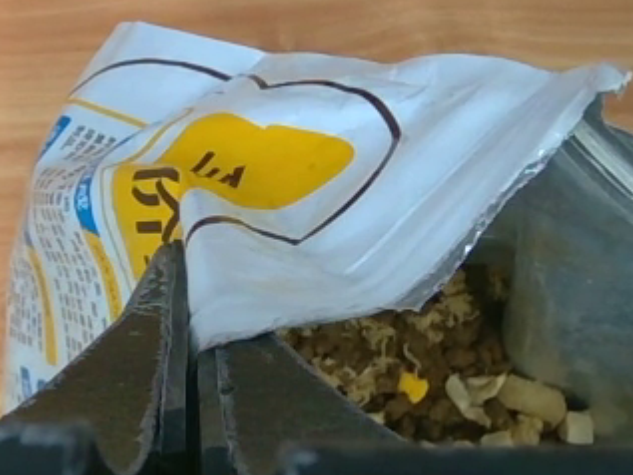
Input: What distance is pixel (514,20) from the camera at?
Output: About 16.3 in
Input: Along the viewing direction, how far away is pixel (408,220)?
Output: About 4.9 in
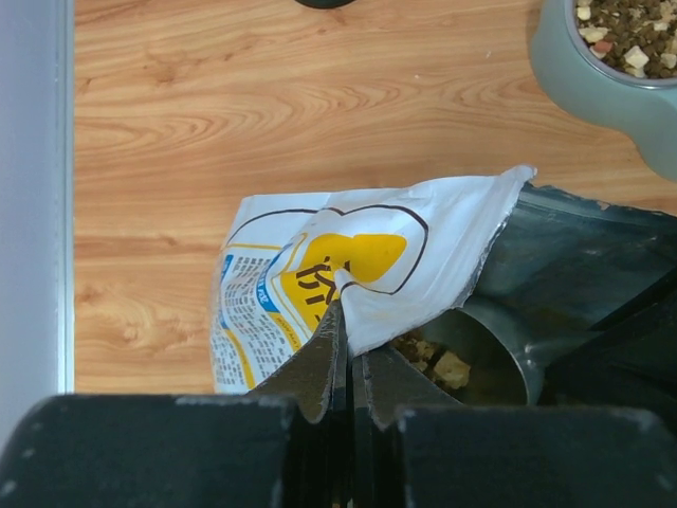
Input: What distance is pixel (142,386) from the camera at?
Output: About 18.0 in
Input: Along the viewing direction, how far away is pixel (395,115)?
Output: About 16.3 in
